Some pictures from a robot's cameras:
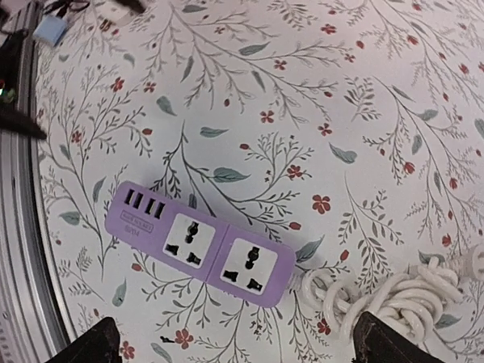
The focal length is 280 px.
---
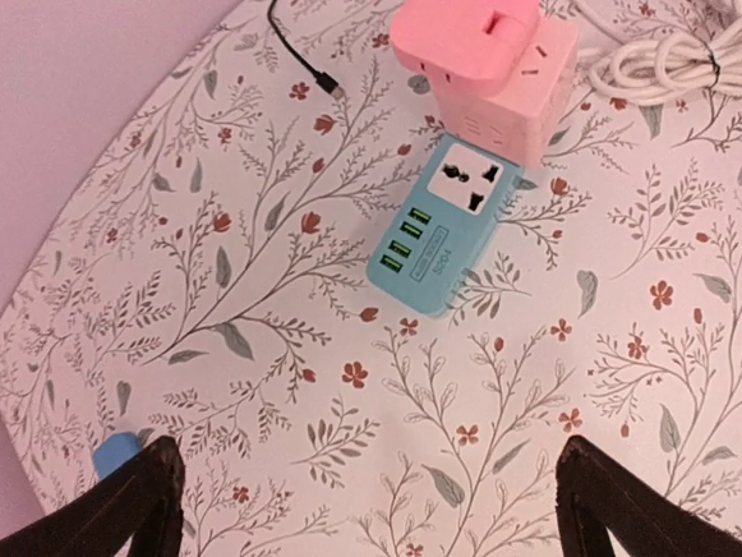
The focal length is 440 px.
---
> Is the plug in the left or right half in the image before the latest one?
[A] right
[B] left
[A] right
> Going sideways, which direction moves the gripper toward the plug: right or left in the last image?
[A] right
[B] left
[A] right
